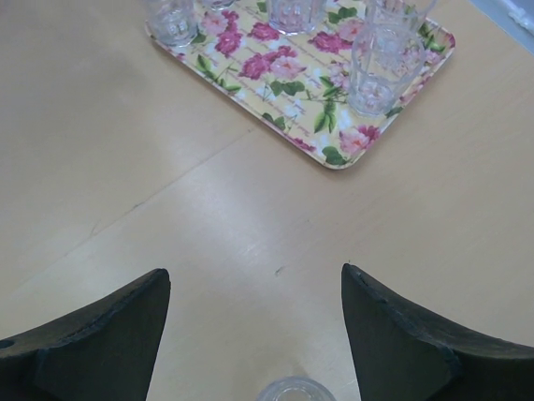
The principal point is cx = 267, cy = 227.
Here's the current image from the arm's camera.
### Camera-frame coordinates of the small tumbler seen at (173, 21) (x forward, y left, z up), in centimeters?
(42.3, 10.9, 23.8)

